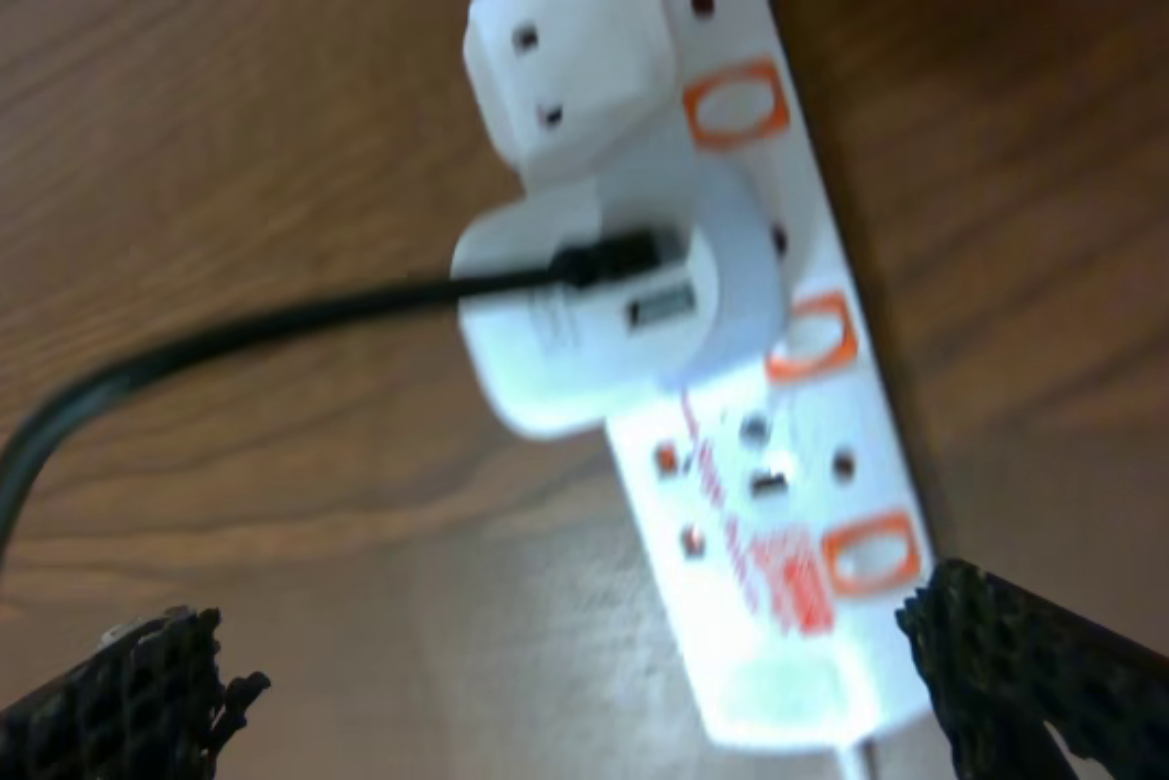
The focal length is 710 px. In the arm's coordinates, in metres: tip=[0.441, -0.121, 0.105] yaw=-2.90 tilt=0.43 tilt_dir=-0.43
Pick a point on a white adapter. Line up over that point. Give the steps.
White adapter: pixel (589, 304)
Going straight down, the gripper lands at: (659, 470)
Error right in the picture ≈ -0.009 m
Error up in the picture ≈ 0.043 m
Picture right, in the arm's axes = (cos(yaw), sin(yaw)) = (cos(-2.90), sin(-2.90)) = (-0.971, -0.239)
Picture up, in the arm's axes = (-sin(yaw), cos(yaw)) = (0.239, -0.971)
Move = error right × picture right + error up × picture up = -0.009 × (-0.971, -0.239) + 0.043 × (0.239, -0.971) = (0.019, -0.040) m
Target = tip + move = (0.441, -0.121) + (0.019, -0.040) = (0.460, -0.161) m
Distance to move = √(0.019² + (-0.040)²) = 0.044 m
Already lined up (within 0.02 m)? 0.044 ≥ 0.02, so no
